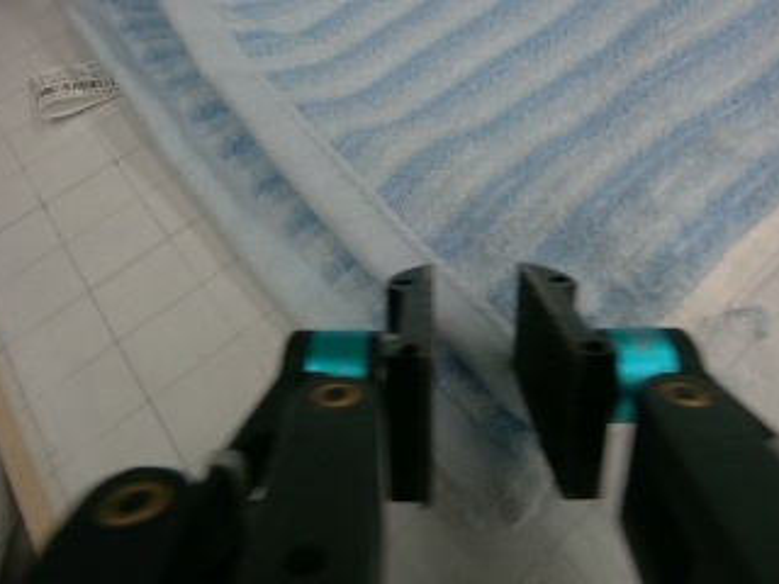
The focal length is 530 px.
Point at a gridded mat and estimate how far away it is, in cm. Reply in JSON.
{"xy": [135, 302], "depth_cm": 13.3}
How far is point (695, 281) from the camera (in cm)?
11.8
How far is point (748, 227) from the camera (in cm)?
12.4
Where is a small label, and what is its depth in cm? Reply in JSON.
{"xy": [74, 86], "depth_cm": 18.0}
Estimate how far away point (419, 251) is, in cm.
13.0
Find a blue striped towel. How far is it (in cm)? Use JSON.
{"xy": [585, 135], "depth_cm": 14.3}
